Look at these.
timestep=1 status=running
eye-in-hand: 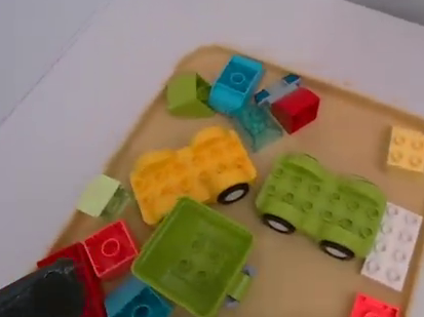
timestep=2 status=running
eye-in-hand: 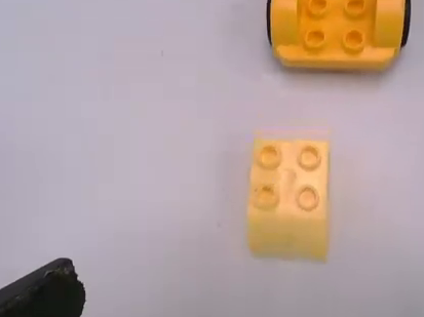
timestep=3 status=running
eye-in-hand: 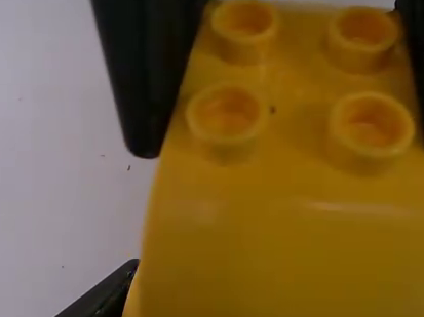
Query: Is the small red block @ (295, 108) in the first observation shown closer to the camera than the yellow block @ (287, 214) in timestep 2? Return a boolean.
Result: false
